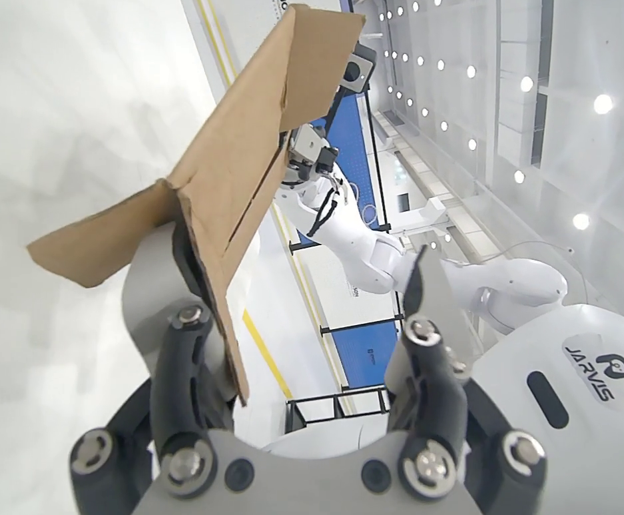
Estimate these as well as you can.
Query: Which one is deeper in the image, the spot at pixel (266, 250) or the spot at pixel (367, 309)?
[a] the spot at pixel (266, 250)
[b] the spot at pixel (367, 309)
Result: [b] the spot at pixel (367, 309)
Query: Which one is deeper in the image, the spot at pixel (190, 333) or the spot at pixel (268, 341)?
[a] the spot at pixel (268, 341)
[b] the spot at pixel (190, 333)
Result: [a] the spot at pixel (268, 341)
Query: Which one is deeper in the image, the spot at pixel (481, 224) or the spot at pixel (567, 166)?
[a] the spot at pixel (567, 166)
[b] the spot at pixel (481, 224)
Result: [b] the spot at pixel (481, 224)
